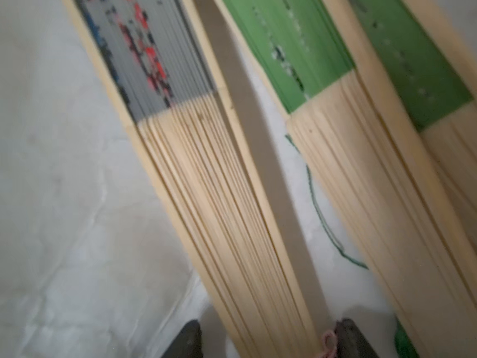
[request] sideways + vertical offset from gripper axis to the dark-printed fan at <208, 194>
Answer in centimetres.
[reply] Left by 1.9 centimetres, up by 4.7 centimetres.
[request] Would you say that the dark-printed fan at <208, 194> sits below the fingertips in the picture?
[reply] No.
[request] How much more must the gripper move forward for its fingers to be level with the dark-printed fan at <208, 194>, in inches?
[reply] 0.3 inches.
